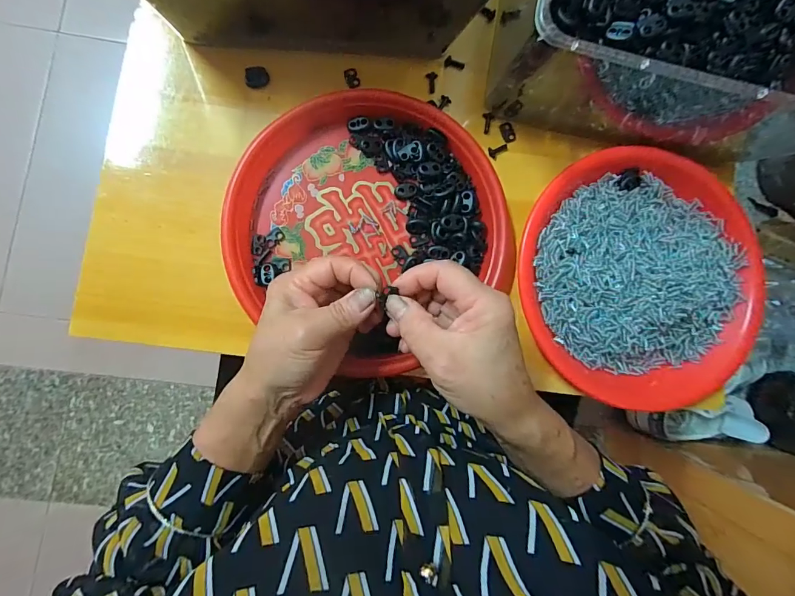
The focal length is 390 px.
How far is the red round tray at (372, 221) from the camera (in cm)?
34.5
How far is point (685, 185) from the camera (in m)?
0.335
